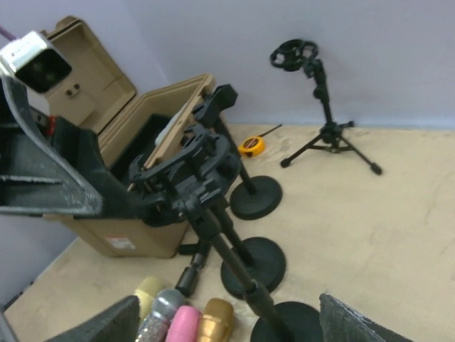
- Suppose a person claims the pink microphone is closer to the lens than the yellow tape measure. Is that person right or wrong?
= right
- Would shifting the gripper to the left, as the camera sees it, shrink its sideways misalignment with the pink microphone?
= yes
